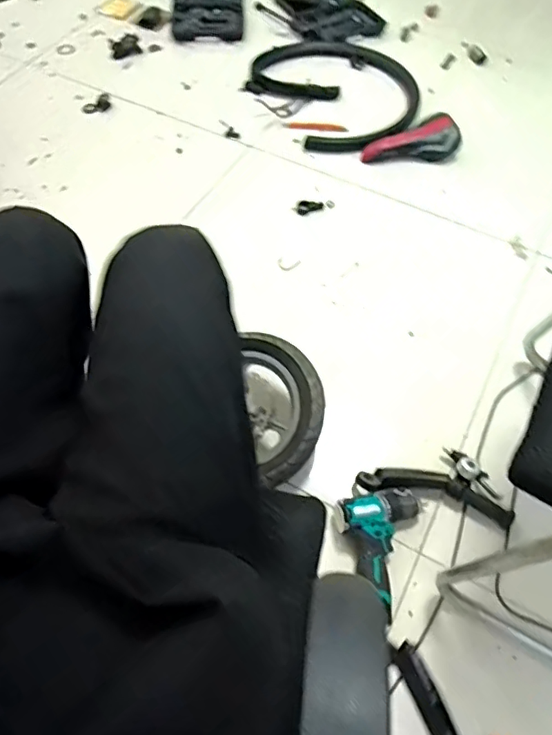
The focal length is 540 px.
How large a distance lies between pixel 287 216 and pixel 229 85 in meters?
0.550

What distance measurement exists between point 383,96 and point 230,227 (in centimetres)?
67.8

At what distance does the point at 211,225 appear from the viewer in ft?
4.156

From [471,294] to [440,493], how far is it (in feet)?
1.576

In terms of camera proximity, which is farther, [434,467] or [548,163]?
[548,163]

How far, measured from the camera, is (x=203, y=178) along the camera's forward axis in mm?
1369

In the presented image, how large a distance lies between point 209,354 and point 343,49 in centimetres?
161.0

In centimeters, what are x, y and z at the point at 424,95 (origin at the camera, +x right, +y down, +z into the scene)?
(43.2, -79.4, 156.3)

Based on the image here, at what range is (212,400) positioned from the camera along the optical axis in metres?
0.435

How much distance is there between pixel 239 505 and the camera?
1.418ft

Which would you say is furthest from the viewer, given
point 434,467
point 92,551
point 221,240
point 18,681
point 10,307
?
point 221,240

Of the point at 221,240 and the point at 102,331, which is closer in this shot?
the point at 102,331

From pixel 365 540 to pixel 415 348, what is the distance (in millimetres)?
437

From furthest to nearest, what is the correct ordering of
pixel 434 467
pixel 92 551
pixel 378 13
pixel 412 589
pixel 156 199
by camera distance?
1. pixel 378 13
2. pixel 156 199
3. pixel 434 467
4. pixel 412 589
5. pixel 92 551

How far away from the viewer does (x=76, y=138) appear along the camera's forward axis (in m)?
1.457

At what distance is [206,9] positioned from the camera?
176.6 centimetres

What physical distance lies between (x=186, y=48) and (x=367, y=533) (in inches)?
61.96

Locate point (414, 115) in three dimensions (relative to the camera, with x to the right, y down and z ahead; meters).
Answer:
(0.385, -0.701, 1.490)

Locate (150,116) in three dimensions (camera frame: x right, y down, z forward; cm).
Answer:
(-34.7, -69.2, 147.9)

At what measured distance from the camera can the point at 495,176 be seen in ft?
4.595

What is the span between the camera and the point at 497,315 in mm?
1166

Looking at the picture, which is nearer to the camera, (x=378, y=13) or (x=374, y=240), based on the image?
(x=374, y=240)

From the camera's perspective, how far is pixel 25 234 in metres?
0.488
